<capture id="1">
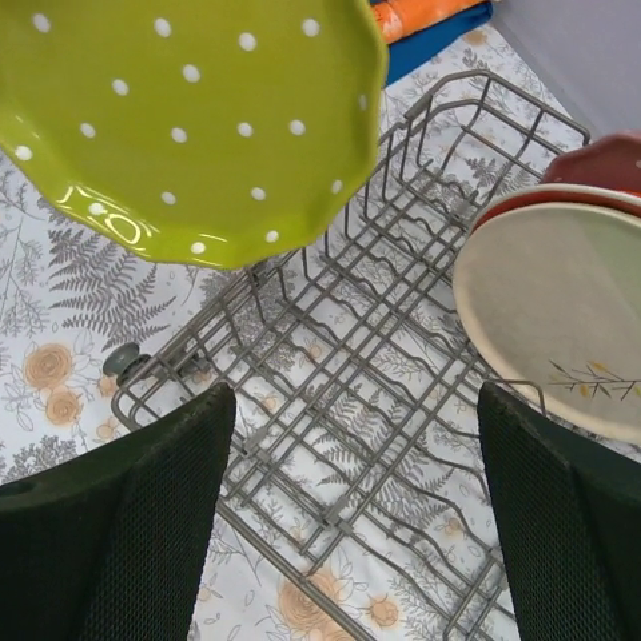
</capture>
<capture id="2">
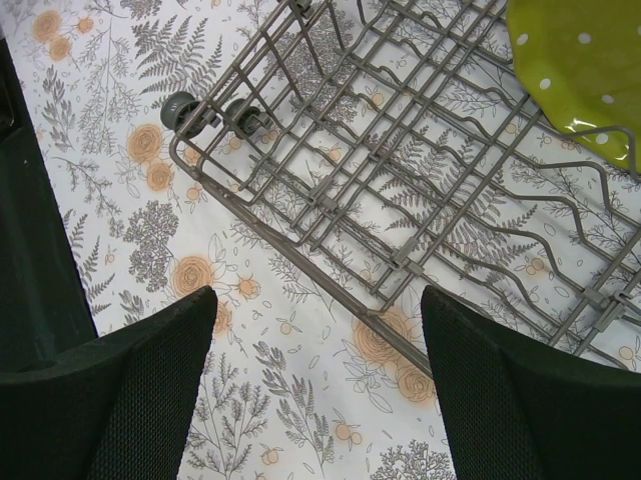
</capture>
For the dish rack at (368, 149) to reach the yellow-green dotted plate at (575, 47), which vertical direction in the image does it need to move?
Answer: Up
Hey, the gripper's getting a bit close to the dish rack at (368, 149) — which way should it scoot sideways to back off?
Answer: Left
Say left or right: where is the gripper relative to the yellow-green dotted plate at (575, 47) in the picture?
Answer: Left
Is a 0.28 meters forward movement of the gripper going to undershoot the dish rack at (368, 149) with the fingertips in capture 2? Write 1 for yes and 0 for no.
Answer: 0
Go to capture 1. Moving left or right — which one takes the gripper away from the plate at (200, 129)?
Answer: Right
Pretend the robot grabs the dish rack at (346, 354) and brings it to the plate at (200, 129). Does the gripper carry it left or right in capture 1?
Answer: Left
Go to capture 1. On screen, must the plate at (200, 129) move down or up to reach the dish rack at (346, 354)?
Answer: Down
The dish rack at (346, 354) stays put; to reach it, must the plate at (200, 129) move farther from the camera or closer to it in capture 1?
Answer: Farther
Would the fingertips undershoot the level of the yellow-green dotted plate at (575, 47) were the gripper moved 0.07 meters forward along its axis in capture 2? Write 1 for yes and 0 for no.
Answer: 1
